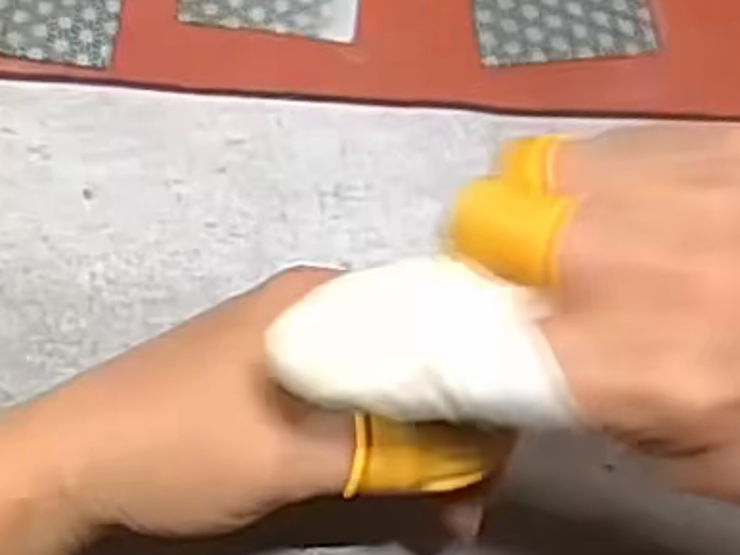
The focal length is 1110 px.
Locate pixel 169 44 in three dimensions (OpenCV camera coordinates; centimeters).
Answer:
(-6.9, -8.1, 37.7)

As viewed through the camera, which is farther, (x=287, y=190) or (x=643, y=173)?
(x=287, y=190)

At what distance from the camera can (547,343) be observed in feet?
0.739

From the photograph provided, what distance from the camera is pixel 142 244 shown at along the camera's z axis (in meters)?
0.366

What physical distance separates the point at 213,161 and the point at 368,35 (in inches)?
2.75

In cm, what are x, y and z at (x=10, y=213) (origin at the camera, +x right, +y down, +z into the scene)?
(-12.0, -2.1, 36.3)

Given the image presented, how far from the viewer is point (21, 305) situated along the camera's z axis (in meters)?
0.356

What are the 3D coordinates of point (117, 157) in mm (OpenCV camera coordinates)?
(-86, -41, 372)

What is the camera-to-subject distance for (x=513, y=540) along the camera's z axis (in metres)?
0.351

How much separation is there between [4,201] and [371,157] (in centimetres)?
12.6

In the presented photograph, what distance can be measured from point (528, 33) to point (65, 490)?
225 mm

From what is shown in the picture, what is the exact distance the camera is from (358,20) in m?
0.385

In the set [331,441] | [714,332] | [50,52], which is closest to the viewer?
[714,332]

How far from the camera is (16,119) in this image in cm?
37.3

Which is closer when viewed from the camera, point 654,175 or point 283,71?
point 654,175

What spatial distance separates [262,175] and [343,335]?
0.152 metres

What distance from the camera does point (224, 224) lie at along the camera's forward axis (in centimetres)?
37.0

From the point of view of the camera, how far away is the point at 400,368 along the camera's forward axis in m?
0.232

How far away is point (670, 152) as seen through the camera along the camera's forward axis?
0.762ft

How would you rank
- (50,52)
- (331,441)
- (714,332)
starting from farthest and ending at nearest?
(50,52), (331,441), (714,332)

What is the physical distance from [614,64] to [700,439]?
0.201m

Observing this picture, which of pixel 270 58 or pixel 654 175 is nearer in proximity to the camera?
pixel 654 175

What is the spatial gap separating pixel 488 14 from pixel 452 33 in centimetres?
1.8
